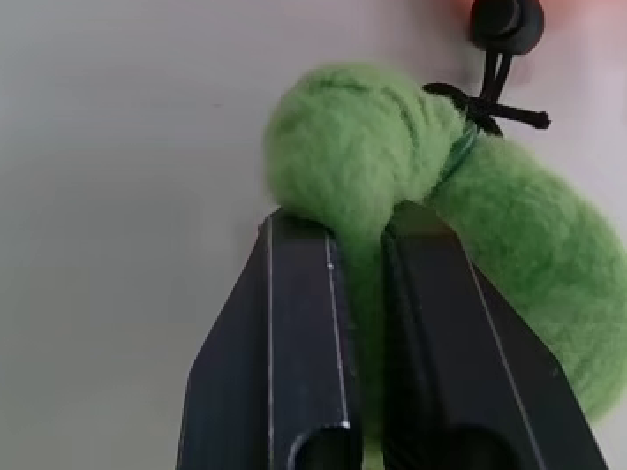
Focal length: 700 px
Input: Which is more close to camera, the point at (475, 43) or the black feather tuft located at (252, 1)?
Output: no black feather tuft in view
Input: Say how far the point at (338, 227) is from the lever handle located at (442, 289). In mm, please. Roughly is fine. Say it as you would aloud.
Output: no lever handle in view
